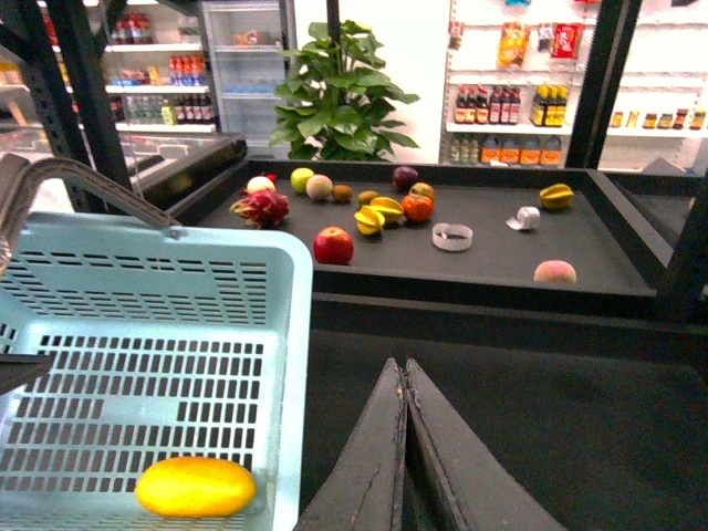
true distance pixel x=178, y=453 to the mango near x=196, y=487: 3.1 inches
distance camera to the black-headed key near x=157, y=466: No black-headed key in this image
